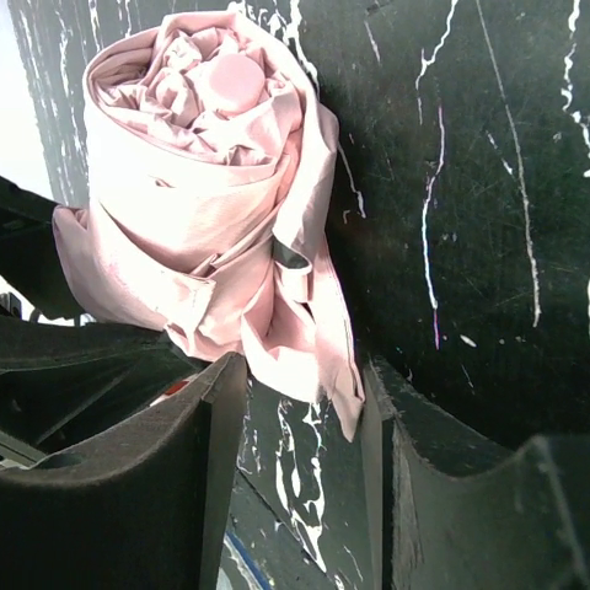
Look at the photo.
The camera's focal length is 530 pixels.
So is the pink fabric @ 209,178 left of the fingers, or right of them? left
Given the gripper's current pointing direction, how far ahead of the fingertips is the pink fabric @ 209,178 in cm? A rough figure will do. 2
